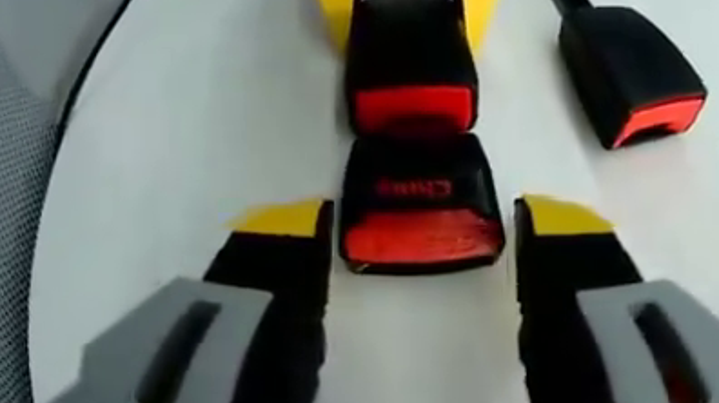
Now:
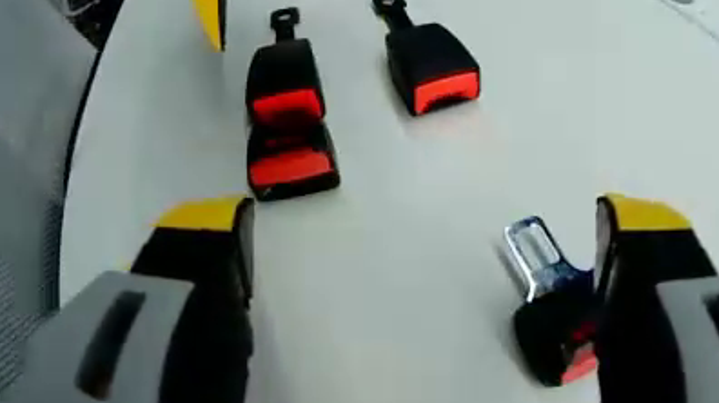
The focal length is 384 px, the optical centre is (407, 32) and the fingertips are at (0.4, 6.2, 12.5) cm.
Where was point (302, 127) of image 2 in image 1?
[443, 150]
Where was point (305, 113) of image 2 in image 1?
[451, 123]
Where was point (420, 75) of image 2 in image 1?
[629, 92]
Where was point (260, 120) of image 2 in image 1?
[370, 124]
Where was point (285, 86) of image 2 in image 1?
[419, 76]
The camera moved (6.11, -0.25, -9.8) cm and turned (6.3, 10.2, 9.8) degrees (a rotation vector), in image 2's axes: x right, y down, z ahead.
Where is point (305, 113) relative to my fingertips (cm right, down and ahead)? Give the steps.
Match in image 1: (451, 123)
Lens distortion: small
Corrected for the turn = (451, 123) rotated by (-6.3, -10.2, -9.8) degrees = (402, 165)
Shift in x = 402 - 305 = 97 px
Pixels from centre = 402 - 407 = -5 px
Depth = (focal length · move right - pixels from centre · move ahead) / shift = (384 · 6.11 - (-5) · (-9.8)) / 97 = (2346.24 - 49) / 97 = 2297.24 / 97 = 23.7 cm
Right of the camera ≈ -6.5 cm
Down from the camera ≈ 5.2 cm
Offset = (right, down, depth) - fingertips = (-6.5, 5.2, 23.7) - (0.4, 6.2, 12.5) = (-6.9, -1.0, 11.2) cm
Between the fingers? no
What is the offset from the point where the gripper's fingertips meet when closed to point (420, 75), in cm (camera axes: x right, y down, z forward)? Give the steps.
Match in image 1: (629, 92)
Lens distortion: too large to triangulate
Estimated depth ≈ 23.8 cm
Right of the camera = (x - centre x) · depth / focal length = (420 - 407) · 23.8 / 384 = 0.8 cm
Down from the camera = (y - centre y) · depth / focal length = (75 - 32) · 23.8 / 384 = 2.7 cm
Offset = (right, down, depth) - fingertips = (0.8, 2.7, 23.8) - (0.4, 6.2, 12.5) = (0.4, -3.5, 11.3) cm
Between the fingers? no
